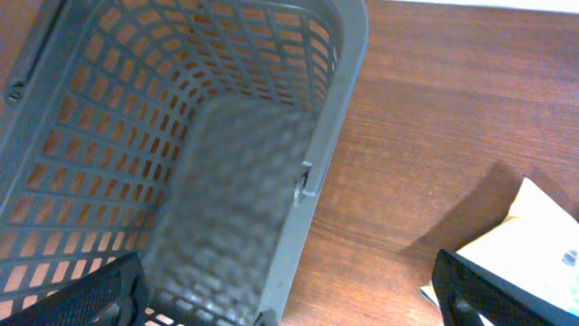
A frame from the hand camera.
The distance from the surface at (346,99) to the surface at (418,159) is two hundred ninety-nine millimetres.
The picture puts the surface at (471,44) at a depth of four hundred seventy-two millimetres.
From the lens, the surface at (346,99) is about two hundred two millimetres away.
